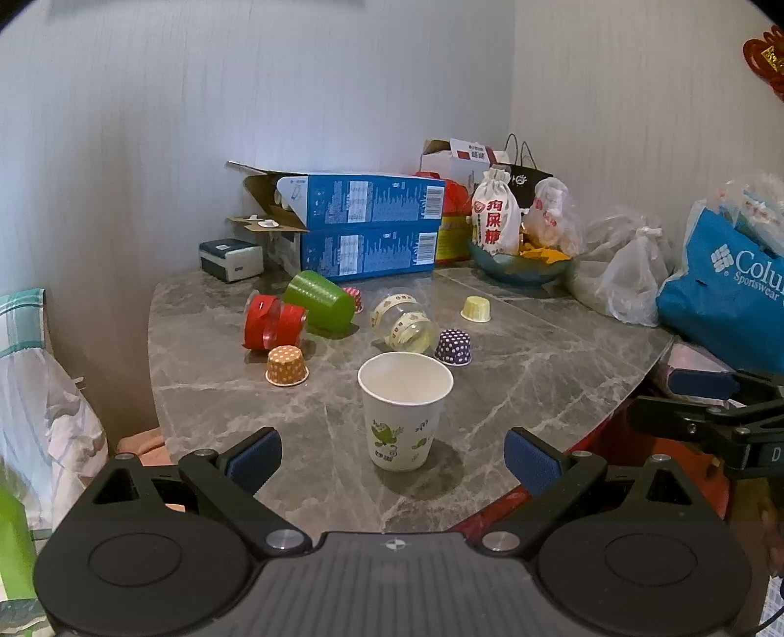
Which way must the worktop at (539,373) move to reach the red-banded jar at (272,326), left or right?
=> left
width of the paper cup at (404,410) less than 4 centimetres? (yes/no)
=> no
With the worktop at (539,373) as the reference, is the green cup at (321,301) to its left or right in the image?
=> left
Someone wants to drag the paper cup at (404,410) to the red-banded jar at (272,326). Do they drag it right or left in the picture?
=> left
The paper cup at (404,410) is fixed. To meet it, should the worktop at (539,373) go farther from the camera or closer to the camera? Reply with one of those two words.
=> closer
